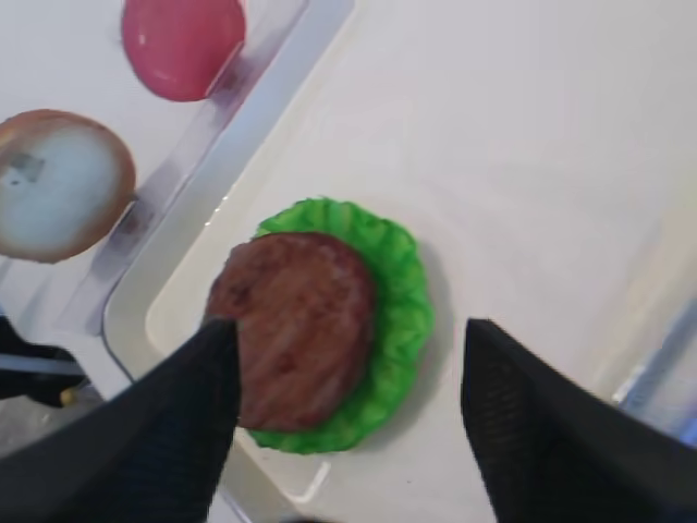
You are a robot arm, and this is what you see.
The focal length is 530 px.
[INFO] measured depth of the surface at (162, 27): 29 cm.
[INFO] the surface at (594, 284) depth (from camera): 22 cm.
[INFO] the surface at (329, 345) depth: 22 cm.
[INFO] the surface at (316, 408)/the surface at (157, 292) farther from lens: The surface at (157, 292).
[INFO] camera-to-surface at (550, 457) distance: 8 cm.
